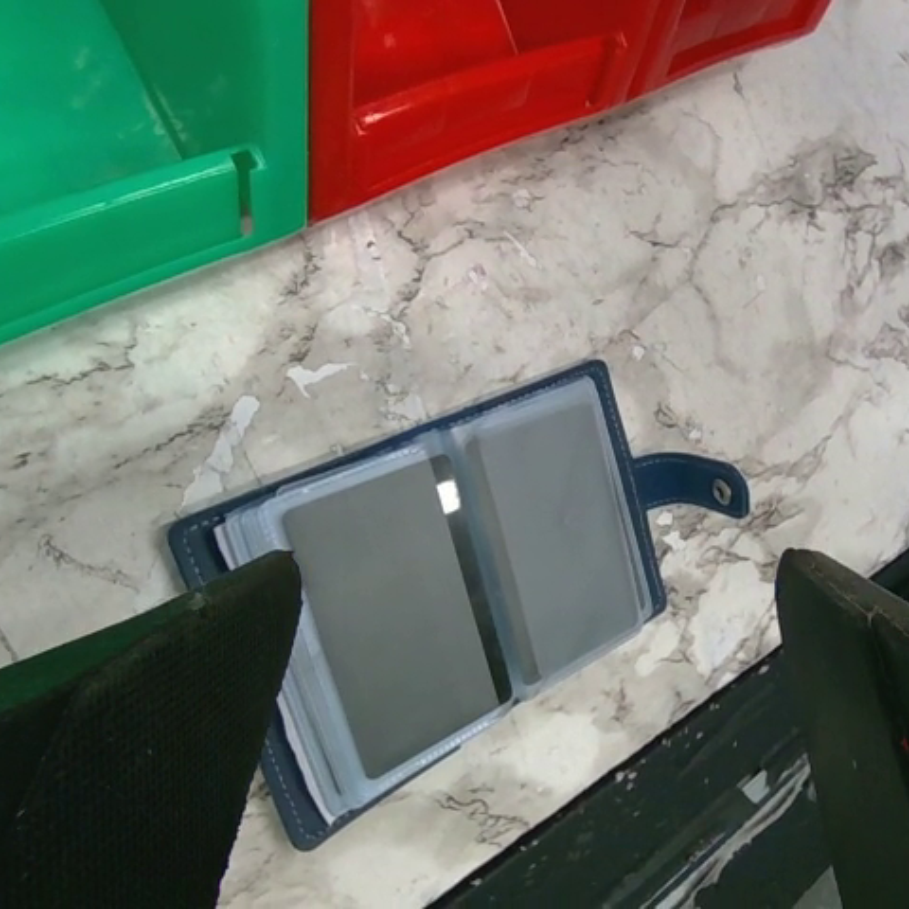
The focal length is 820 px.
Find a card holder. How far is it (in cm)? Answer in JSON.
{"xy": [466, 540], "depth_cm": 25.8}
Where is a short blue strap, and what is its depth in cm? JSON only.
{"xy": [678, 478], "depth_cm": 31.6}
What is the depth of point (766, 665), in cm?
38.0
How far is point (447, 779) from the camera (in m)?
0.272
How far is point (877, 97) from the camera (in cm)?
42.1
